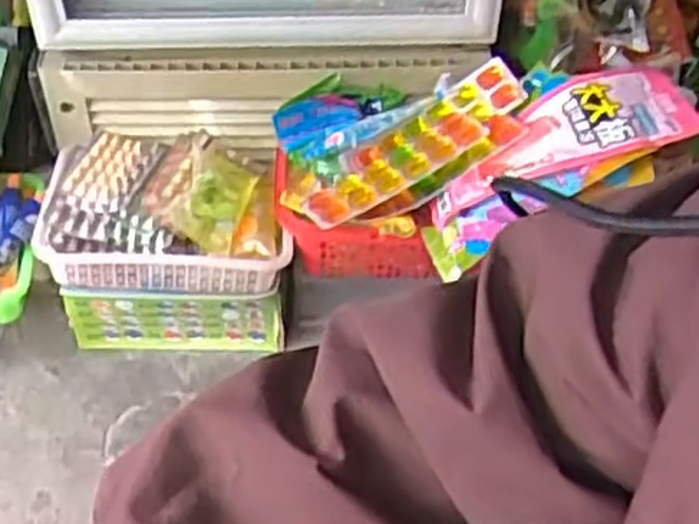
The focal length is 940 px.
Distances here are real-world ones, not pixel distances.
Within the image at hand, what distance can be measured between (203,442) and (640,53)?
2.865 ft

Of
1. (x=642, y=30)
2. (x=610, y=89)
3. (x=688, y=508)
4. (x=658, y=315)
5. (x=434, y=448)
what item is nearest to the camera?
(x=688, y=508)

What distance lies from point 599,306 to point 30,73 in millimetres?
845

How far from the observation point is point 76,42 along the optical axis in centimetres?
100.2

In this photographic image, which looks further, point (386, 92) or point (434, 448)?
point (386, 92)

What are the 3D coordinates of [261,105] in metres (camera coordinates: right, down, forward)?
(-0.101, -0.179, 1.057)

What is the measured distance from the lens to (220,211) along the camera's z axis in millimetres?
1017

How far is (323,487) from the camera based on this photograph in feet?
1.196

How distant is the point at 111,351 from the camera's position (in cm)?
109.3

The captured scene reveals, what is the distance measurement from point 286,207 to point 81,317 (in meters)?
0.274

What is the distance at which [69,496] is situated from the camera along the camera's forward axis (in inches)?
38.54

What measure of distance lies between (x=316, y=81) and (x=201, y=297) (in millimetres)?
272

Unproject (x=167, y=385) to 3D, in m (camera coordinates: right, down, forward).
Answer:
(-0.203, 0.135, 1.057)

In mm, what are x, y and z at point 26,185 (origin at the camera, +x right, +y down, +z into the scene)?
(-367, -87, 1047)

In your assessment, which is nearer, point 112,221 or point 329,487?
point 329,487

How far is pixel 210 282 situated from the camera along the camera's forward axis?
100.0 centimetres

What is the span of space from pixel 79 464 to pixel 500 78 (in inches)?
23.92

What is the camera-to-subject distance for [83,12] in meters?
0.982

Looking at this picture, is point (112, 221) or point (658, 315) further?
point (112, 221)

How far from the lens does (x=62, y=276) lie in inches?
38.53

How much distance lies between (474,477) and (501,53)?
761 mm

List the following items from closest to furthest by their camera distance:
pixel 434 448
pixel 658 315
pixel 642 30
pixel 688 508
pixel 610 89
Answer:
pixel 688 508 < pixel 658 315 < pixel 434 448 < pixel 610 89 < pixel 642 30

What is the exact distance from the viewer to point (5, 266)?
0.990 m
